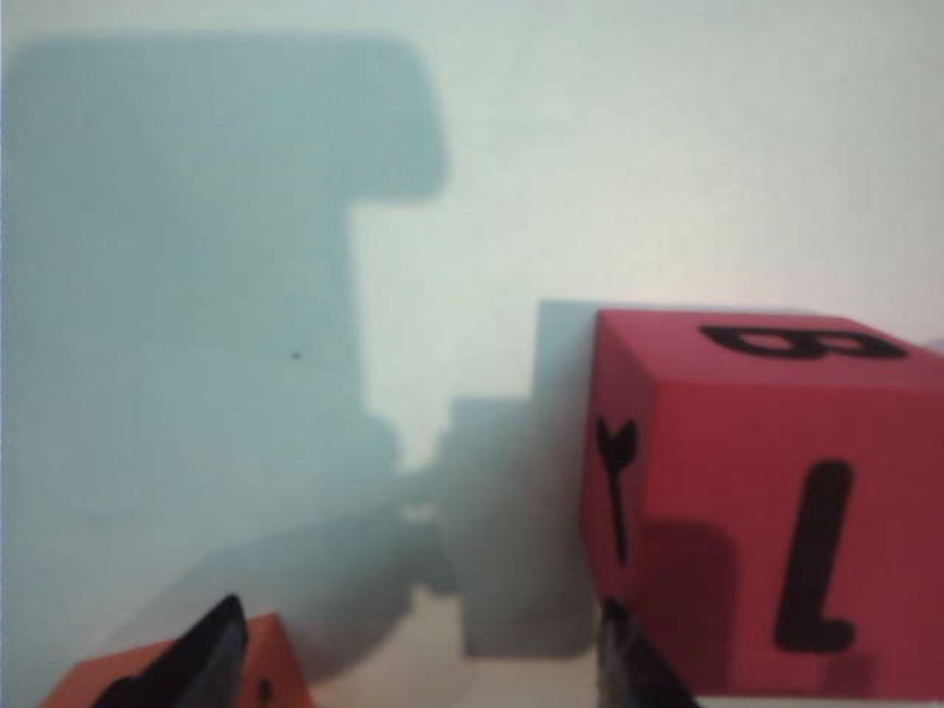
The Euclidean distance from the gripper fingertips to the orange block at column 270, row 667 is 7 cm.
Relative to the jaws and in their own frame, the red block at column 761, row 519 is 5 cm right, 1 cm up and 1 cm forward.
